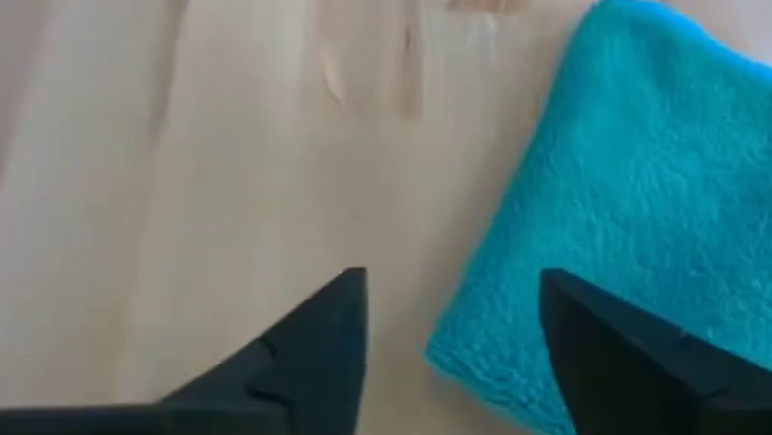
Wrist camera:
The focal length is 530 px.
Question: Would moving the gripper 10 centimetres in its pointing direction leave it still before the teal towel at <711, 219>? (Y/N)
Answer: N

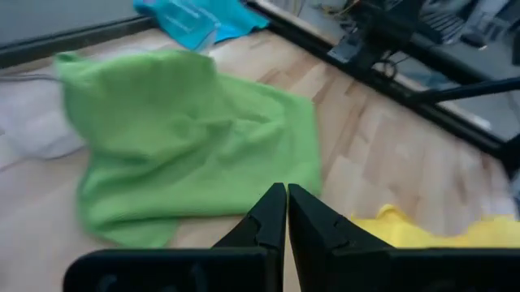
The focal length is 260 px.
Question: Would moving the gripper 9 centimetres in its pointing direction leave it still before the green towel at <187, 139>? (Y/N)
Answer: Y

